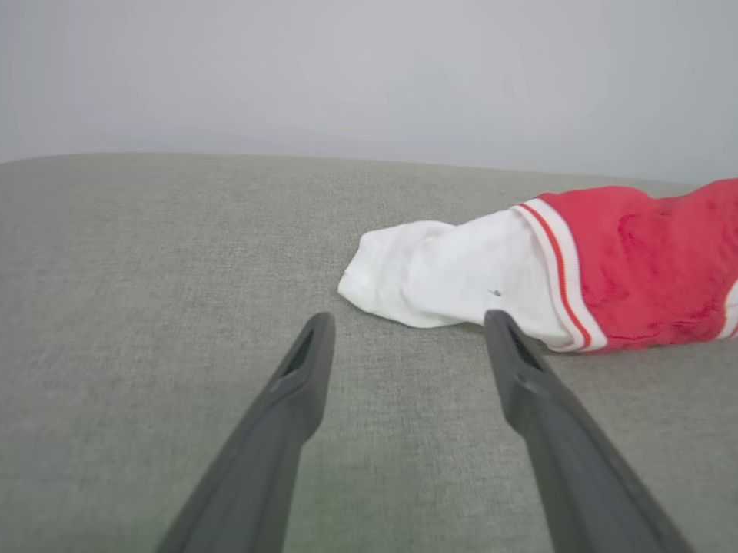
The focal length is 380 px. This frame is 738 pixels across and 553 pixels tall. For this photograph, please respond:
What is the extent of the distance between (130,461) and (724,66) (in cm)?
71.5

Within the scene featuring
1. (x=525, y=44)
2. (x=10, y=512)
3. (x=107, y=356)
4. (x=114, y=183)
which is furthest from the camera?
(x=525, y=44)

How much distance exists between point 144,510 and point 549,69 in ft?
1.740

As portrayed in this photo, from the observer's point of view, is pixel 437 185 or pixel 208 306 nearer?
pixel 208 306

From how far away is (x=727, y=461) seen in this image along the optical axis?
0.156 m

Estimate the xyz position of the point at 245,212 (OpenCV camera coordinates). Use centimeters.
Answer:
(-8.7, -4.6, 27.8)

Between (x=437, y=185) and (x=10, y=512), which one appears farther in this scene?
(x=437, y=185)

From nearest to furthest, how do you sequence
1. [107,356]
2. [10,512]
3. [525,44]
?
[10,512]
[107,356]
[525,44]

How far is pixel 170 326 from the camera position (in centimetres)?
20.5

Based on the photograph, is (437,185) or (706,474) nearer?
(706,474)

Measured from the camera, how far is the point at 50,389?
0.596 feet

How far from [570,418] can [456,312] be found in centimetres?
12.9

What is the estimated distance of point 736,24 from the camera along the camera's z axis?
388 millimetres

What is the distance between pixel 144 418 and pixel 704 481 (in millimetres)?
247

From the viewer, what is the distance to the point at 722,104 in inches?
18.28

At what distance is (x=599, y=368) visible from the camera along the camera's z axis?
0.616ft

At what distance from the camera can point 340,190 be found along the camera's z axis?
306 mm

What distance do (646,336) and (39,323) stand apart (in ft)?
1.013

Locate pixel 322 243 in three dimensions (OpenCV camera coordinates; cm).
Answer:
(-3.0, -2.2, 25.5)

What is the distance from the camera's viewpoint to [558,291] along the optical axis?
0.181 m

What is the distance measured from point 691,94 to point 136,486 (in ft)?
2.268

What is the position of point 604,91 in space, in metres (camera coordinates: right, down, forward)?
(0.303, -0.241, 0.447)

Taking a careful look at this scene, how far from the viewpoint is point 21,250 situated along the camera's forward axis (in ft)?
0.819
